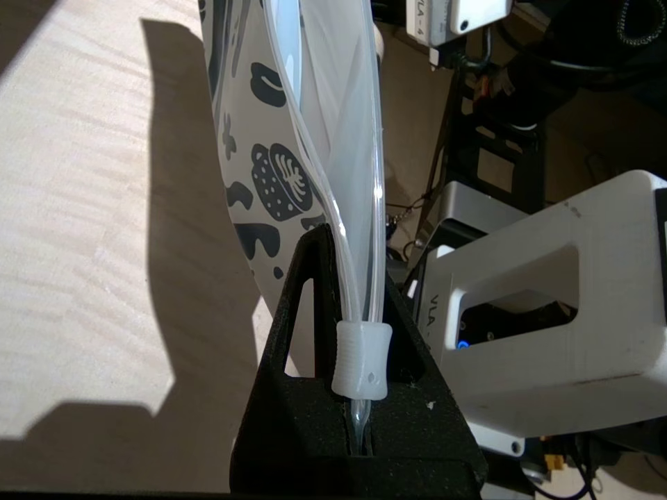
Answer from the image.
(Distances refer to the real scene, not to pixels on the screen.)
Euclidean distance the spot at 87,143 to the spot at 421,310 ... 0.364 m
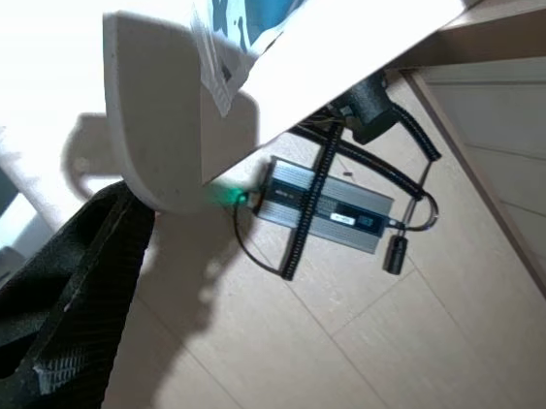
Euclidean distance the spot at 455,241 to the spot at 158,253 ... 0.543 m
